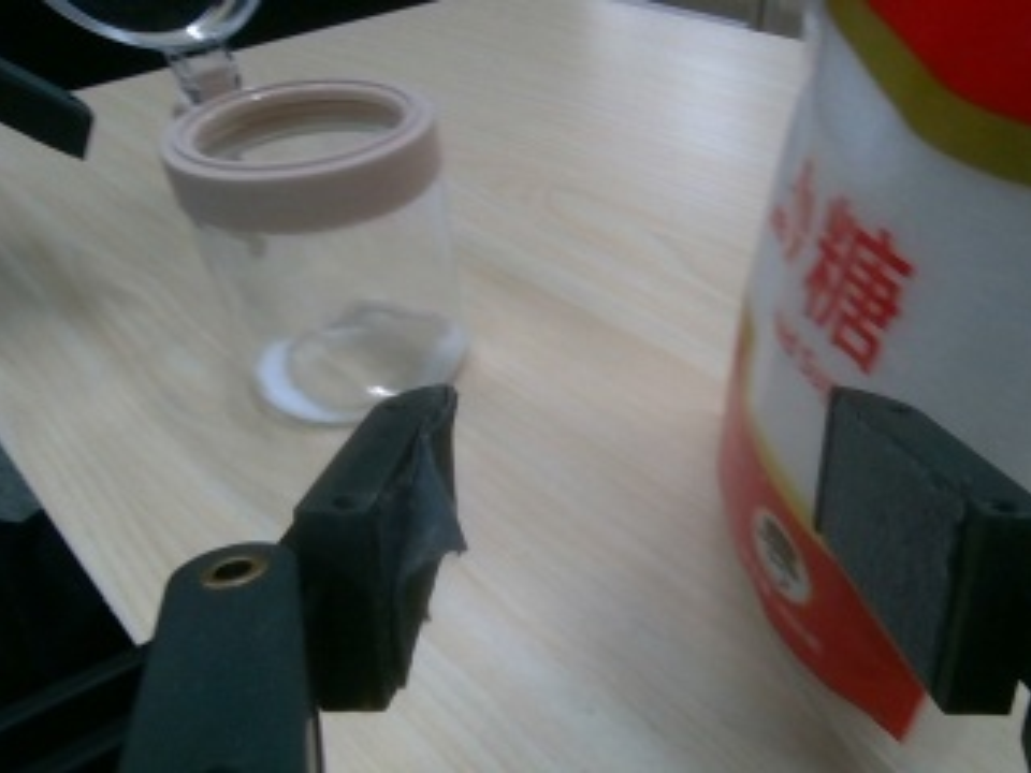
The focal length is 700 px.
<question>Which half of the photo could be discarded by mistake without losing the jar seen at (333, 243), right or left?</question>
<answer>right</answer>
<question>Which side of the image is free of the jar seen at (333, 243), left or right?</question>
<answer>right</answer>
